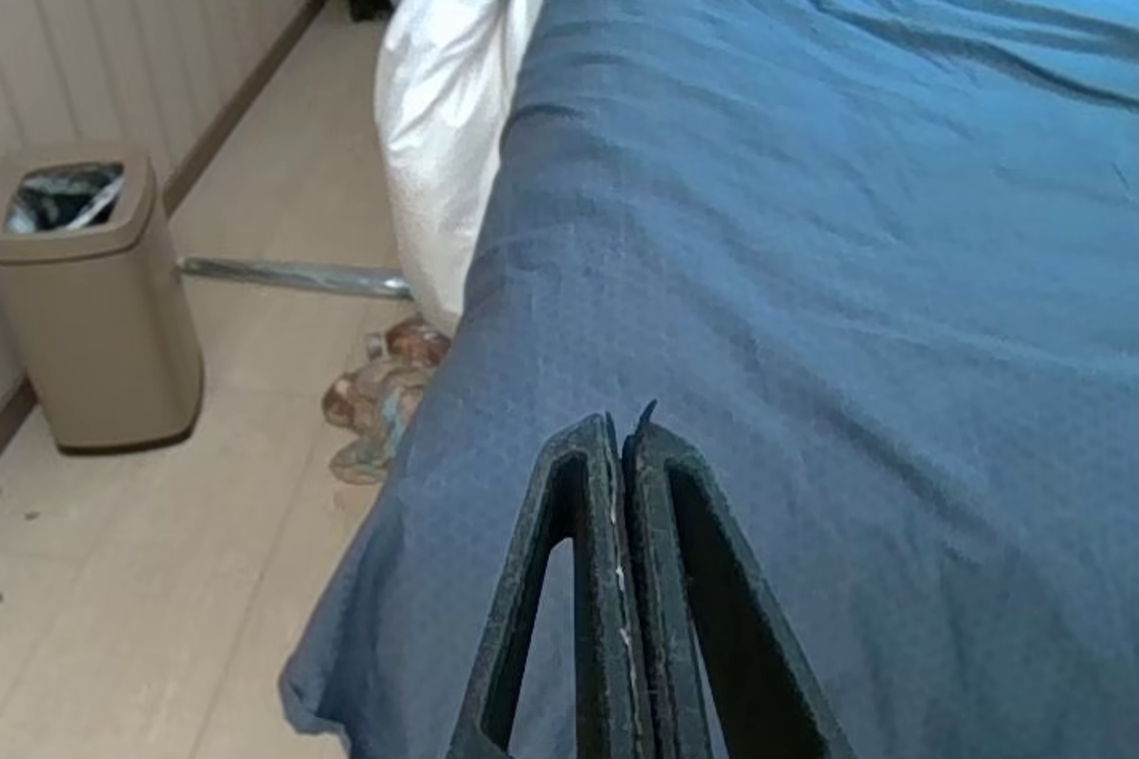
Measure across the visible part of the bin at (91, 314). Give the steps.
Physical size: about 37.5 cm
Endpoints: (49, 149), (126, 450)
Apparent size = sqrt((126 - 49)^2 + (450 - 149)^2) = 311 px
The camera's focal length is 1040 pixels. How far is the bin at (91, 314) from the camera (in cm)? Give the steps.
Depth = focal length * physical size / apparent size = 1040 * 37.5 / 311 = 125.4 cm
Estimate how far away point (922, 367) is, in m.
0.440
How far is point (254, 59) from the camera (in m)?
1.937
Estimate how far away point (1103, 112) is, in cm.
60.9
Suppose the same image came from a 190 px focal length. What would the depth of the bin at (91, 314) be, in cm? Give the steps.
Depth = focal length * physical size / apparent size = 190 * 37.5 / 311 = 22.9 cm
